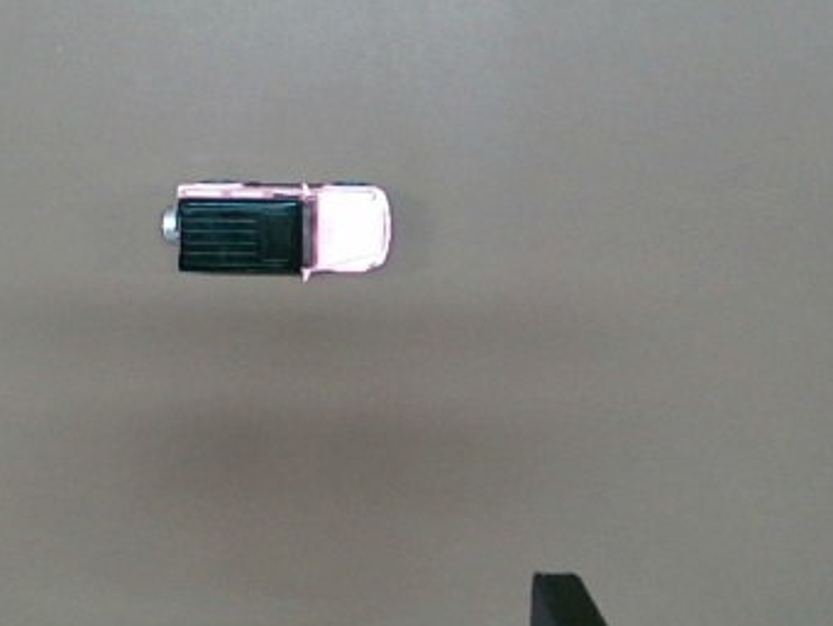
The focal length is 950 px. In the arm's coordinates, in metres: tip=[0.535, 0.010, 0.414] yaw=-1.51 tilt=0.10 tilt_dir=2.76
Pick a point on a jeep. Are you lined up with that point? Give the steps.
Jeep: at (287, 233)
Spot straight below the gripper: (325, 225)
Error right in the picture ≈ -0.022 m
Error up in the picture ≈ -0.003 m
Picture right, in the arm's axes = (cos(yaw), sin(yaw)) = (cos(-1.51), sin(-1.51)) = (0.061, -0.998)
Picture up, in the arm's axes = (-sin(yaw), cos(yaw)) = (0.998, 0.061)
Move = error right × picture right + error up × picture up = -0.022 × (0.061, -0.998) + (-0.003) × (0.998, 0.061) = (-0.004, 0.022) m
Goal = tip + move = (0.535, 0.010) + (-0.004, 0.022) = (0.531, 0.032) m
Length of the move = √((-0.004)² + 0.022²) = 0.022 m
Lined up (within 0.02 m)? 0.022 ≥ 0.02, so no
